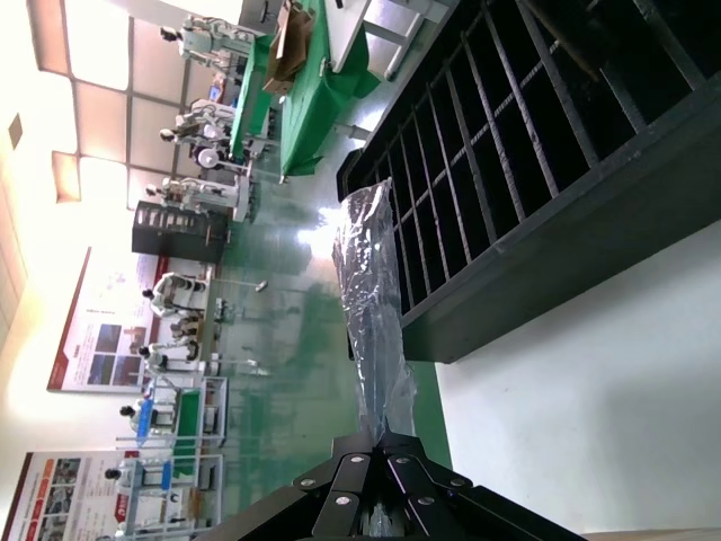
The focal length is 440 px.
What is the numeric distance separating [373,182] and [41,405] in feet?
27.522

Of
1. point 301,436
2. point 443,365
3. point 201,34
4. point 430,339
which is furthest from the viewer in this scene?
point 201,34

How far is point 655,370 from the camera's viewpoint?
39.5cm

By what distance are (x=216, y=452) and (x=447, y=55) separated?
7038 mm

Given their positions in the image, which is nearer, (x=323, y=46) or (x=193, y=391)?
(x=323, y=46)

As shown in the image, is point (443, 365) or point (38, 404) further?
point (38, 404)

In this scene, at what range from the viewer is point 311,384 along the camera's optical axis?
358.7 cm

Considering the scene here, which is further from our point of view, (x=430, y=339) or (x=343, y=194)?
(x=343, y=194)

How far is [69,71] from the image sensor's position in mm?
6380

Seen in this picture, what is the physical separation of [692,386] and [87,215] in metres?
9.848

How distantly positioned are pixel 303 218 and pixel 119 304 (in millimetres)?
5411

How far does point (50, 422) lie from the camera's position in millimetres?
6919

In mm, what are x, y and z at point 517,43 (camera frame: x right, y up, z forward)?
(167, 234, 457)

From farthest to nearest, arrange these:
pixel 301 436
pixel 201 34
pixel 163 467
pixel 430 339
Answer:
pixel 163 467, pixel 201 34, pixel 301 436, pixel 430 339

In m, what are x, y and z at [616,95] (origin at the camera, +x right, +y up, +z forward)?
(0.193, 0.129, 0.325)

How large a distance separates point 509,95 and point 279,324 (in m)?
4.385

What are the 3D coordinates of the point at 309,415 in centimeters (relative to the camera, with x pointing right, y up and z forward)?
(-38.4, -116.9, 351.6)

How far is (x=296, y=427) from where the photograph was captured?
375.6cm

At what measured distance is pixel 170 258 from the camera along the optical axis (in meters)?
8.762

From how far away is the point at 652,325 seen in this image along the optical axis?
403mm

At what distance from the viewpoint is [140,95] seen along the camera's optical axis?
6802 mm

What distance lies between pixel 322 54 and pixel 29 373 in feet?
25.986

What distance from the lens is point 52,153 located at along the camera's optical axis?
7564mm
